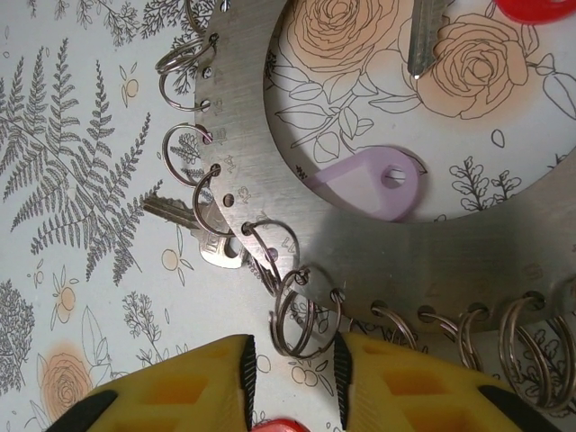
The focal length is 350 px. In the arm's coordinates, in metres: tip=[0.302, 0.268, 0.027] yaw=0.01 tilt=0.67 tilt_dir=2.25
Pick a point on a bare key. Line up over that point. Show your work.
Bare key: pixel (428, 35)
Where the gripper would land: (314, 336)
Error right in the image: about 0.036 m
Error up in the image: about 0.084 m
Image right, in the arm's axes = (cos(yaw), sin(yaw)) = (cos(0.01), sin(0.01)) = (1.000, 0.010)
Image up, in the arm's axes = (-sin(yaw), cos(yaw)) = (-0.010, 1.000)
Move = error right * image right + error up * image up = 0.036 * (1.000, 0.010) + 0.084 * (-0.010, 1.000) = (0.035, 0.084) m
Target = tip + move = (0.302, 0.268) + (0.035, 0.084) = (0.337, 0.352) m
Length of the move = sqrt(0.035^2 + 0.084^2) = 0.091 m
Lined up to begin with (within 0.02 m)? 0.091 >= 0.02, so no
